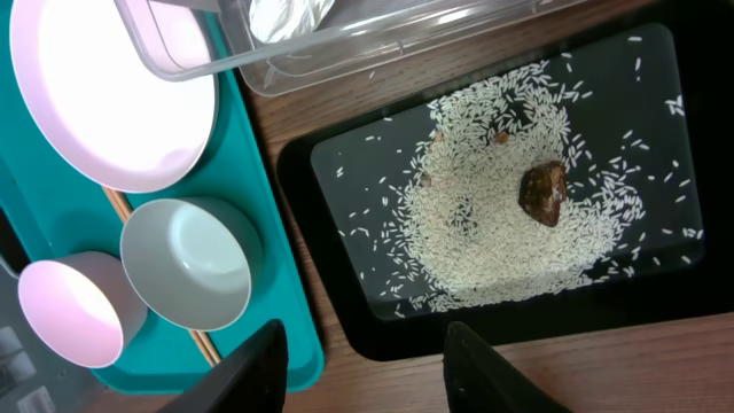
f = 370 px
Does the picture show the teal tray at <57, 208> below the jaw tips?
No.
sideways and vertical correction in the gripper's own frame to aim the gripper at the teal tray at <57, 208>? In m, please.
Shift 0.315 metres left and 0.088 metres down.
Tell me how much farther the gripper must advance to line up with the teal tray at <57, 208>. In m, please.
0.267 metres.
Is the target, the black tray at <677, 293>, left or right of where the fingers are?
It's right for the black tray at <677, 293>.
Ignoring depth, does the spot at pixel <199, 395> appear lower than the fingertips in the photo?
Yes.
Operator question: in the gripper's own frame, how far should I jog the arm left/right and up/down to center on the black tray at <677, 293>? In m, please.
Move 0.209 metres right and 0.085 metres down.
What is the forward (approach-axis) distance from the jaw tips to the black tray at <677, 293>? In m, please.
0.130 metres along the approach axis.
